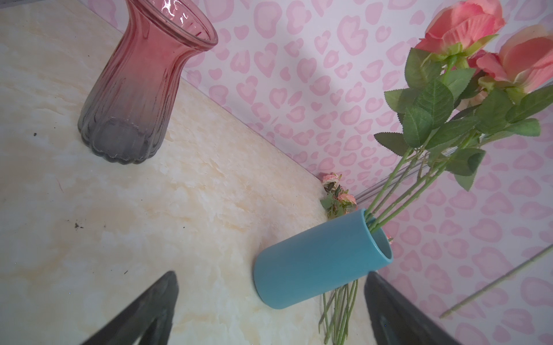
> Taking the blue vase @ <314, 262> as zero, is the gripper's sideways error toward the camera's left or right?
Left
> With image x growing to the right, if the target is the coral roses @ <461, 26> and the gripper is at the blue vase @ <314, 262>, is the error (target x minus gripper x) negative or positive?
Positive
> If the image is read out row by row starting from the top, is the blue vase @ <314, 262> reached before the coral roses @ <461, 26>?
No
